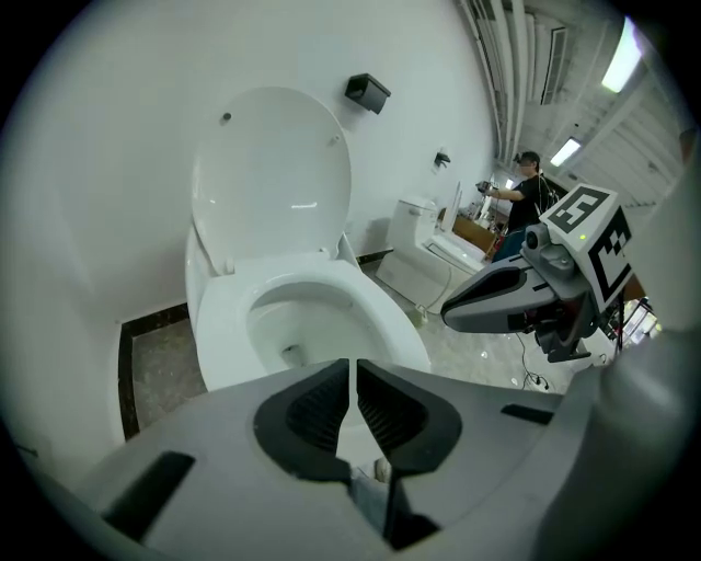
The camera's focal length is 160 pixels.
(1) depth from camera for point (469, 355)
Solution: Approximately 87.9 centimetres
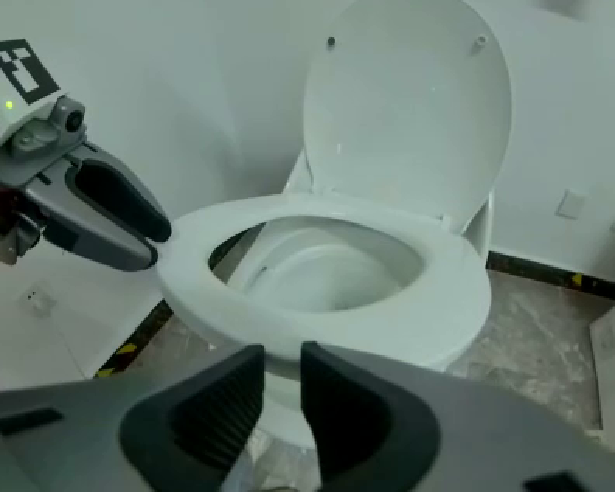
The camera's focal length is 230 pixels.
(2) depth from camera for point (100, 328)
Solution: Approximately 52.5 centimetres
